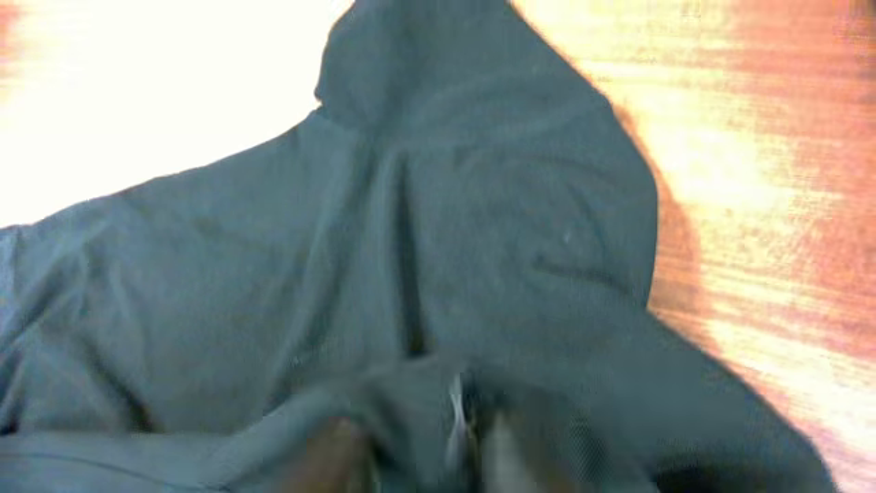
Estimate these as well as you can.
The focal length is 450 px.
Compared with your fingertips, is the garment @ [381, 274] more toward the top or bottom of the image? top
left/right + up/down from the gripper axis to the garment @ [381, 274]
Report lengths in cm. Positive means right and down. -3.2, 5.2
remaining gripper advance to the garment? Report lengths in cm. 15.7
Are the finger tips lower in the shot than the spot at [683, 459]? no
